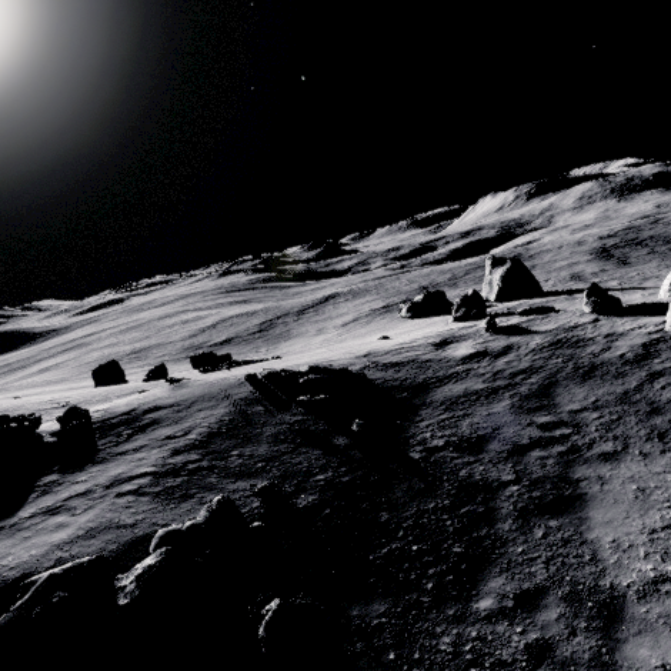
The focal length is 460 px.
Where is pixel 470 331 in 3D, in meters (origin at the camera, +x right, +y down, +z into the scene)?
(6.89, -0.17, 22.53)

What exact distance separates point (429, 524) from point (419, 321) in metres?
34.6

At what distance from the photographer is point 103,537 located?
956cm

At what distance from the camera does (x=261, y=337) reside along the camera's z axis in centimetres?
6256

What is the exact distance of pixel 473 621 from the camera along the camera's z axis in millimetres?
6727

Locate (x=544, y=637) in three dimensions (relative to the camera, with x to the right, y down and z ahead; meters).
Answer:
(3.01, 4.33, 6.28)

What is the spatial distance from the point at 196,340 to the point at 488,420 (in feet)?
208

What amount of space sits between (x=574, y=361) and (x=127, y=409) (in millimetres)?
15889

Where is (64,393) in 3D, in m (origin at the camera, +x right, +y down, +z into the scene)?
(-19.46, 4.23, 35.29)

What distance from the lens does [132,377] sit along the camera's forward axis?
51.4 metres

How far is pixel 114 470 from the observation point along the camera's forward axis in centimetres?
1241

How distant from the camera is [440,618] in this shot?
688 cm

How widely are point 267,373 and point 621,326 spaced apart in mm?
14164

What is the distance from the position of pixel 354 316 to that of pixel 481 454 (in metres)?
50.9

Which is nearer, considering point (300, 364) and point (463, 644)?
point (463, 644)

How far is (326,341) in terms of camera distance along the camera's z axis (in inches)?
1926

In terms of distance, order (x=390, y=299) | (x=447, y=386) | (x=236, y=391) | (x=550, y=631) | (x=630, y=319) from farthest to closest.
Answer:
(x=390, y=299), (x=630, y=319), (x=236, y=391), (x=447, y=386), (x=550, y=631)

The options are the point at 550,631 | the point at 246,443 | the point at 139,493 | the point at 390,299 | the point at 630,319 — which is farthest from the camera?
the point at 390,299

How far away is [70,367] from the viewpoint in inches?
2796

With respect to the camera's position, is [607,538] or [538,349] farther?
[538,349]

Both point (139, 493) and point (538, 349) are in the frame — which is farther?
point (538, 349)

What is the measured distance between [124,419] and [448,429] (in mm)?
10986

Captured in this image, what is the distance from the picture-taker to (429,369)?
17323mm
